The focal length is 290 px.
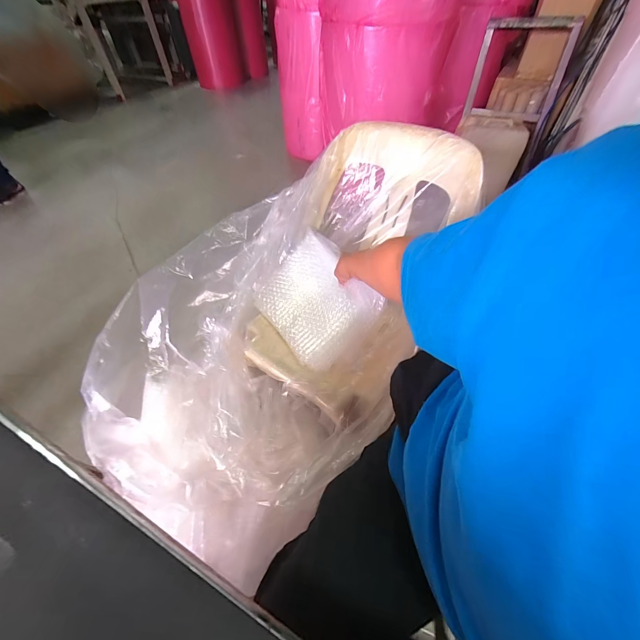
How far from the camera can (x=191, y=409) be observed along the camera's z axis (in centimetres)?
77.1

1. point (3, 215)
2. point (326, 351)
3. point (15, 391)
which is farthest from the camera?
point (3, 215)

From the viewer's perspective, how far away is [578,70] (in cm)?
163.4

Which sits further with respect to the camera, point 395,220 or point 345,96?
point 345,96

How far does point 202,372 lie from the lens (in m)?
0.816

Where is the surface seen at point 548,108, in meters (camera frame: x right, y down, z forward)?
(1.222, -1.134, 1.555)

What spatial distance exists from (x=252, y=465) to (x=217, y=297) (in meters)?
0.560

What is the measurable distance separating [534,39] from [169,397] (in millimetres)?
2384

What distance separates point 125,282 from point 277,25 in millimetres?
1975

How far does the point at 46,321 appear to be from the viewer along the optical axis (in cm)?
129.3

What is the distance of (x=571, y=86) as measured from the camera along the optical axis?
1.509 meters

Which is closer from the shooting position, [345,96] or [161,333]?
[161,333]

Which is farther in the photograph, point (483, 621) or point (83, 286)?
point (83, 286)

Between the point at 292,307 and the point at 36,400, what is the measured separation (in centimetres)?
109.0

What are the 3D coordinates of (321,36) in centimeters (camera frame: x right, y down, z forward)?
(0.6, -132.8, 136.0)

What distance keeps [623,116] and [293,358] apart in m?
1.302

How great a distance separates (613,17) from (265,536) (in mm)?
2302

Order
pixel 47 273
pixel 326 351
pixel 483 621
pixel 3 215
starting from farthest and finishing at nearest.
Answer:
pixel 3 215, pixel 47 273, pixel 326 351, pixel 483 621

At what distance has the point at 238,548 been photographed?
0.610 meters

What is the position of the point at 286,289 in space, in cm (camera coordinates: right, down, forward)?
(-8.0, -7.1, 68.8)

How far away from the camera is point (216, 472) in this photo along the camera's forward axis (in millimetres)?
628

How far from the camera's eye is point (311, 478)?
1.817 feet

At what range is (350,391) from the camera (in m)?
0.597
